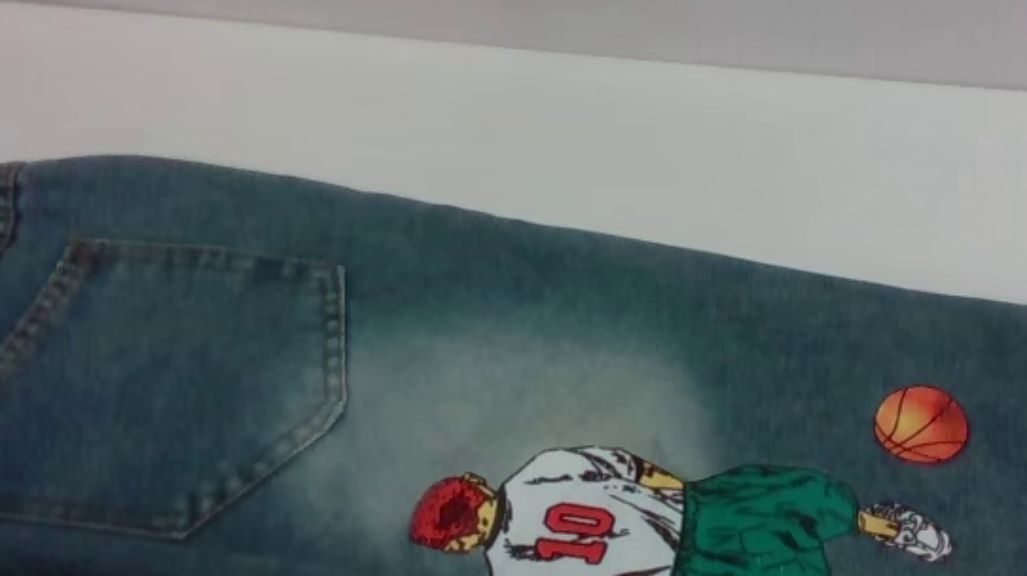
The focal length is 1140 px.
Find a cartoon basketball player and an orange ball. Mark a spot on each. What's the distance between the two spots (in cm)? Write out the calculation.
Cartoon basketball player: pixel (690, 554), depth ≈ 33.4 cm
Orange ball: pixel (921, 423), depth ≈ 34.9 cm
Offset in the image plane ≈ 8.0 cm
Depth offset = 34.9 - 33.4 = 1.5 cm
Total distance = √(offset in the image plane² + depth offset²) = √(8.0² + 1.5²) = 8.1 cm
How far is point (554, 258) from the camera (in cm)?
40.8
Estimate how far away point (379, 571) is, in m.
0.34
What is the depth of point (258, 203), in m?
0.44
